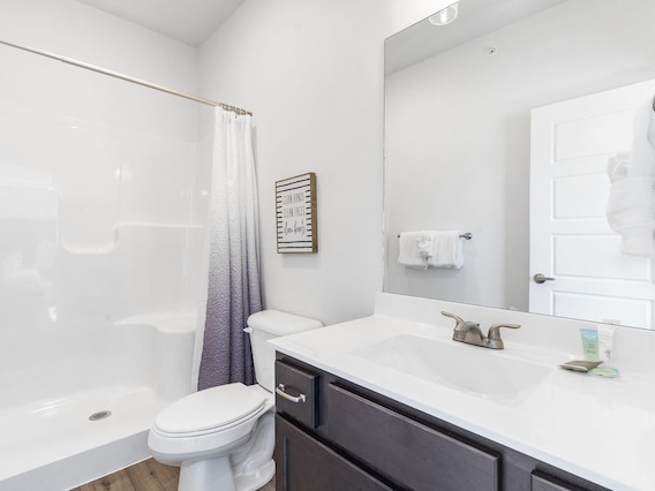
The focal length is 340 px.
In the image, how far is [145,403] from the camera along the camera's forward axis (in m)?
2.05

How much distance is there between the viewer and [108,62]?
7.64 ft

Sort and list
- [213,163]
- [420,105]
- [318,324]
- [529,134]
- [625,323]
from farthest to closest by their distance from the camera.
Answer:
[213,163] > [318,324] > [420,105] > [529,134] > [625,323]

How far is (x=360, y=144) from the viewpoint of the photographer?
4.74ft

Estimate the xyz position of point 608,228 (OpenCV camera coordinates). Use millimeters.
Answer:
(728, -43, 872)

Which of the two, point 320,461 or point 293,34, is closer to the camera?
point 320,461

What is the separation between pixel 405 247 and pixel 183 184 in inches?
77.2

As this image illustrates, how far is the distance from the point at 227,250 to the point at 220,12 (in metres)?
1.67

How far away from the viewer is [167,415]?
1.37 meters

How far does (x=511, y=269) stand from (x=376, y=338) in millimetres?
478

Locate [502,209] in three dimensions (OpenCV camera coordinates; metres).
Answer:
(0.57, -0.12, 1.09)

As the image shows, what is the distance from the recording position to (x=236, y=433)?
1351 millimetres

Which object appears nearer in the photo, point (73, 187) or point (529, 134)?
point (529, 134)

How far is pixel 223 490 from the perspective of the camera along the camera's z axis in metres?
1.40

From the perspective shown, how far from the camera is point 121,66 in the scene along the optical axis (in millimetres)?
2383

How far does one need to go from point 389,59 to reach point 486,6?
36cm

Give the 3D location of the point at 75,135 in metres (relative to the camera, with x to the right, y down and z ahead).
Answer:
(-1.60, -0.70, 2.14)

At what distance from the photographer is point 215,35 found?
250 centimetres

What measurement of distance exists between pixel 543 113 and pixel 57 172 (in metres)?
2.54

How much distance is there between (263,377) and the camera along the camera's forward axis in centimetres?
165

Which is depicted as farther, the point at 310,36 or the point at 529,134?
the point at 310,36

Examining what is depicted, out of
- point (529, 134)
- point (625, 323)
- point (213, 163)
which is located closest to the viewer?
point (625, 323)

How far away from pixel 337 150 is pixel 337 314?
75cm
